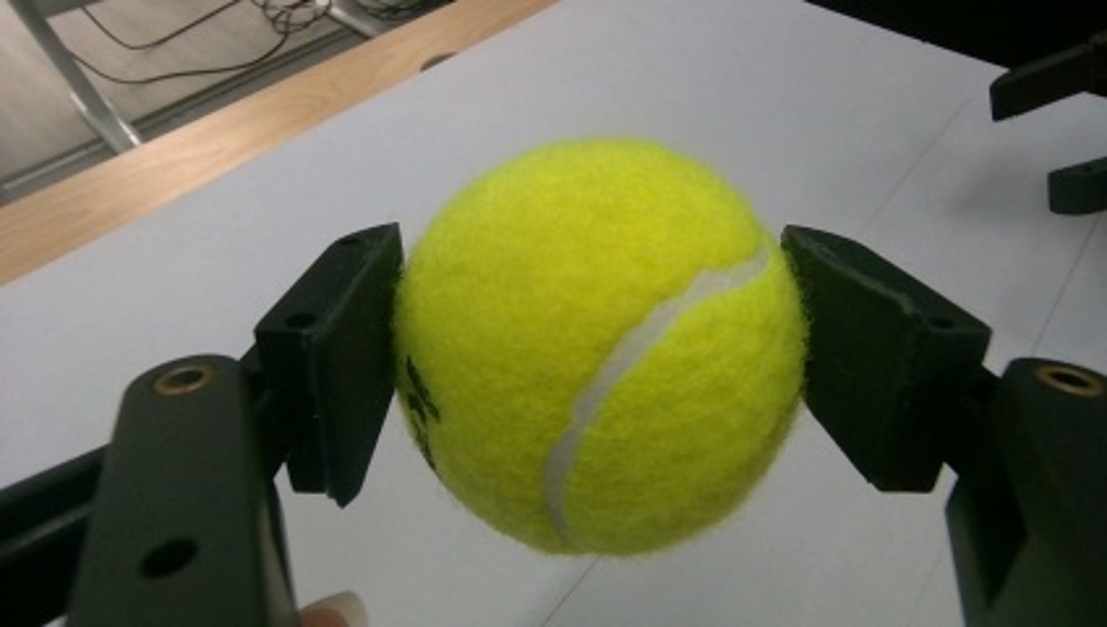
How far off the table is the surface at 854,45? 0.000 m
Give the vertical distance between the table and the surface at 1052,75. 0.066 m
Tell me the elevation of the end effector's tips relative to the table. 0.133 m
